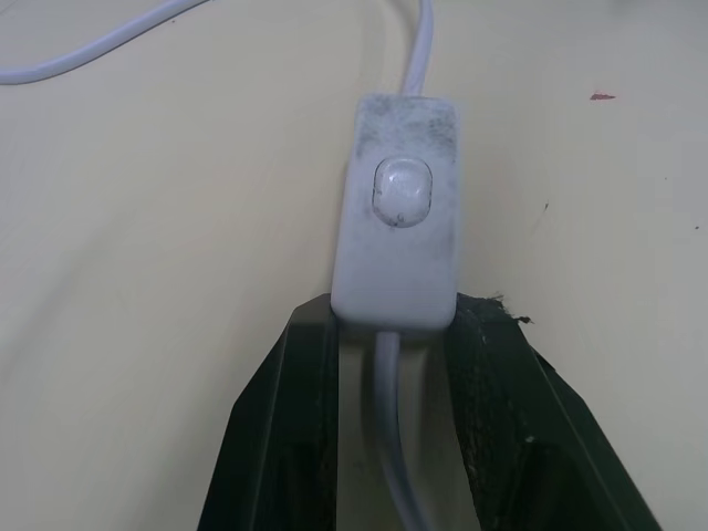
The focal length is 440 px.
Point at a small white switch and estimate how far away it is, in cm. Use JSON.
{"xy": [398, 221], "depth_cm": 8.5}
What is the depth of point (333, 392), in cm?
6.9
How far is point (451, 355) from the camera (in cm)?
8.4
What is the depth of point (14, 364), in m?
0.11
